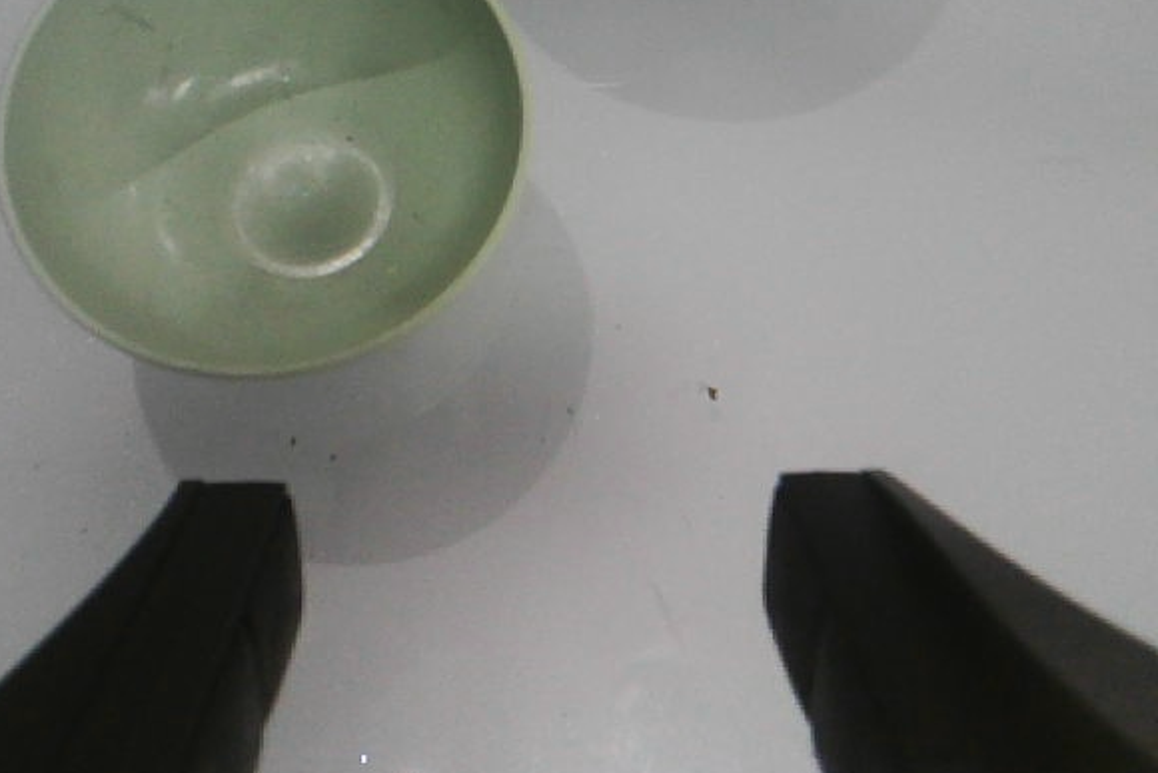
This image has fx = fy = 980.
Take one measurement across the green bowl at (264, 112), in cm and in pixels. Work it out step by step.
True span ≈ 13.5 cm
Opposite edges: (1, 152), (521, 115)
Span in pixels = √((521 - 1)² + (152 - 115)²) = 521 px
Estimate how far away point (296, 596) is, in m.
0.11
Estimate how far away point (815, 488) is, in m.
0.10
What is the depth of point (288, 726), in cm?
26.7
